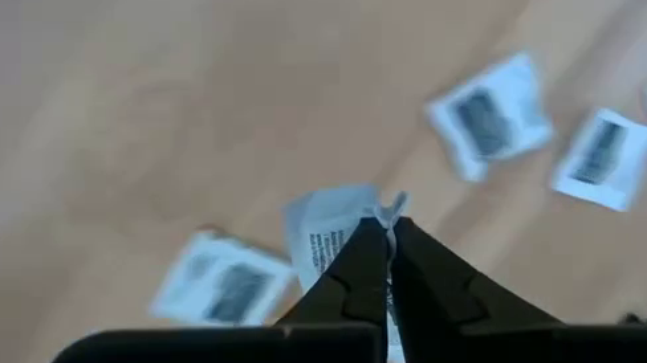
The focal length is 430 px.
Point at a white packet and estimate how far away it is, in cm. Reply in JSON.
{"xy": [599, 171], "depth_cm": 24.0}
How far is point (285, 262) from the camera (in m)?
0.22
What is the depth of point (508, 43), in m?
0.21
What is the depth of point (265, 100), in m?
0.19
